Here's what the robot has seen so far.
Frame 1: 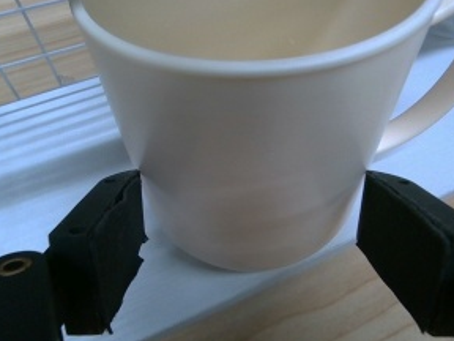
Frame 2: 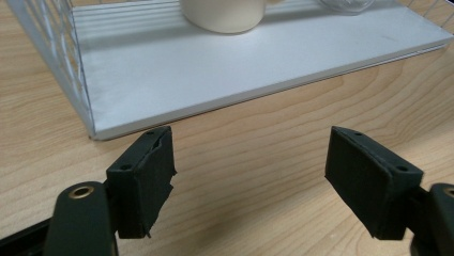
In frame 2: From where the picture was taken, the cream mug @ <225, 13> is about 199 mm away.
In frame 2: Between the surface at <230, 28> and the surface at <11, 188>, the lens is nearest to the surface at <11, 188>.
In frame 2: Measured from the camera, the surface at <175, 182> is 145 mm away.
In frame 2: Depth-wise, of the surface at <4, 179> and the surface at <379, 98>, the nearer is the surface at <4, 179>.
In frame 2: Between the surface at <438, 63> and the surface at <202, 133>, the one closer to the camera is the surface at <202, 133>.
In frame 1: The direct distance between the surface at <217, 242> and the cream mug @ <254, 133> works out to 42 mm.
